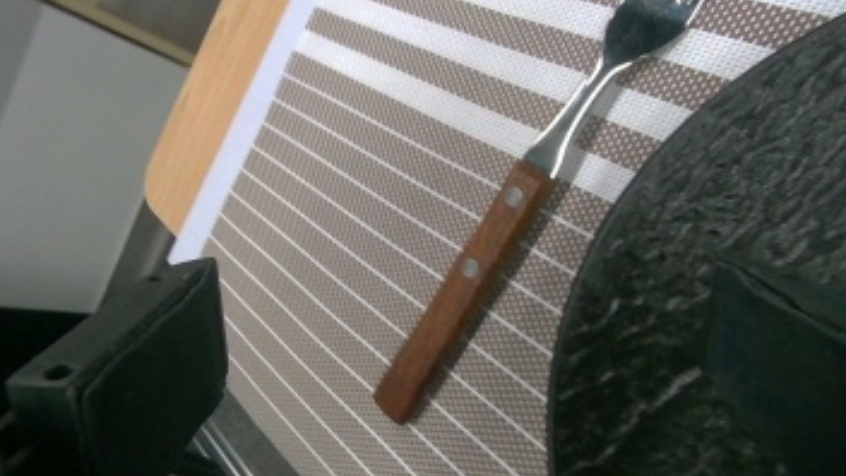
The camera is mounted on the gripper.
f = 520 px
Operator: To turn away from the black textured plate at [777, 183], should the wrist camera pan right or left?
Robot: Left
Operator: If the black textured plate at [777, 183] were nudged toward the picture's centre line, which way would it travel, right or left?
Robot: Left
